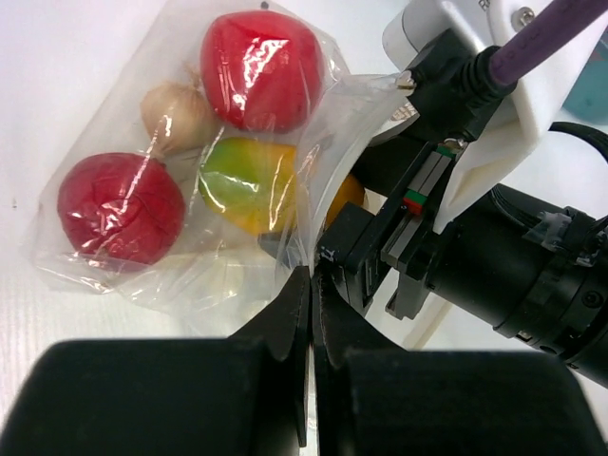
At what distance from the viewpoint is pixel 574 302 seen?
0.13 metres

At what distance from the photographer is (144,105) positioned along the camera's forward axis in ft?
0.76

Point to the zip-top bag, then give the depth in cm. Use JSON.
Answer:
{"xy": [190, 247], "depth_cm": 24.5}

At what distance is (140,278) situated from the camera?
23.9 centimetres

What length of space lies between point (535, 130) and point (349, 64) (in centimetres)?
24.4

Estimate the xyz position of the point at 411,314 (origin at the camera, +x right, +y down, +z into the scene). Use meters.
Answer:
(0.049, 0.041, 0.175)

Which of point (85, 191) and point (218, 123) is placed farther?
point (218, 123)

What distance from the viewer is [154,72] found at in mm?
261

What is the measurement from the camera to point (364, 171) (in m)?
0.22

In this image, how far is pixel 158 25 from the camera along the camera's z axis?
0.873ft

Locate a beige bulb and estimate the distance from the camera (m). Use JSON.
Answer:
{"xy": [171, 112], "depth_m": 0.231}

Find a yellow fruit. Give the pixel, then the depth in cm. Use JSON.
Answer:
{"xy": [245, 185], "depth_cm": 23.8}

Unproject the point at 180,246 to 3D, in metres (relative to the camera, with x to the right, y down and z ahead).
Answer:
(-0.085, 0.012, 0.244)

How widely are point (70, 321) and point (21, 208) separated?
0.08m

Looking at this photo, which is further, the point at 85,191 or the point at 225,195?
the point at 225,195

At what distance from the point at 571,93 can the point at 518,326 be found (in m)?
0.31

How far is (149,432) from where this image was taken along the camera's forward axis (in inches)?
1.16

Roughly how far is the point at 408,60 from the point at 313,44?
153mm

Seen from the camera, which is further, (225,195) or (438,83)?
(225,195)

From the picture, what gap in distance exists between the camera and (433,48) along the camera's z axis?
0.290ft
